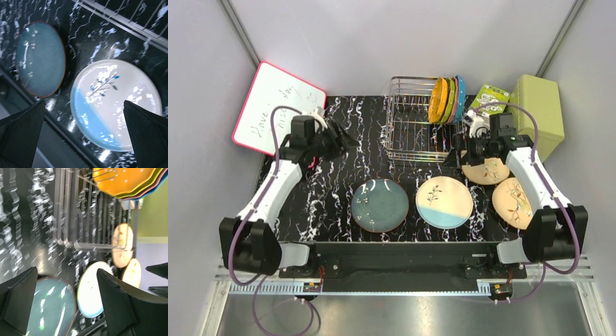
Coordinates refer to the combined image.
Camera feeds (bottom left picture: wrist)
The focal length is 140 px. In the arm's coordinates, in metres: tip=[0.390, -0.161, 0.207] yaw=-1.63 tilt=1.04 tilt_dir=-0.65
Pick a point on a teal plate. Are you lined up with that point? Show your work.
Teal plate: pixel (51, 308)
Spot straight below the gripper: (4, 256)
Error right in the image ≈ 0.122 m
Error up in the image ≈ -0.153 m
Image right, in the arm's axes = (cos(yaw), sin(yaw)) = (cos(-1.63), sin(-1.63)) = (-0.059, -0.998)
Image up, in the arm's axes = (-sin(yaw), cos(yaw)) = (0.998, -0.059)
Move = error right × image right + error up × image up = 0.122 × (-0.059, -0.998) + (-0.153) × (0.998, -0.059) = (-0.160, -0.113) m
Goal = tip + move = (0.390, -0.161) + (-0.160, -0.113) = (0.230, -0.274) m
Length of the move = √((-0.160)² + (-0.113)²) = 0.196 m
Lined up (within 0.02 m)? 0.196 ≥ 0.02, so no
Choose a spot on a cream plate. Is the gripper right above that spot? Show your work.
Cream plate: pixel (91, 290)
Spot straight below the gripper: (4, 256)
Error right in the image ≈ 0.295 m
Error up in the image ≈ -0.139 m
Image right, in the arm's axes = (cos(yaw), sin(yaw)) = (cos(-1.63), sin(-1.63)) = (-0.059, -0.998)
Image up, in the arm's axes = (-sin(yaw), cos(yaw)) = (0.998, -0.059)
Move = error right × image right + error up × image up = 0.295 × (-0.059, -0.998) + (-0.139) × (0.998, -0.059) = (-0.156, -0.286) m
Goal = tip + move = (0.390, -0.161) + (-0.156, -0.286) = (0.234, -0.447) m
Length of the move = √((-0.156)² + (-0.286)²) = 0.326 m
Lined up (within 0.02 m)? 0.326 ≥ 0.02, so no
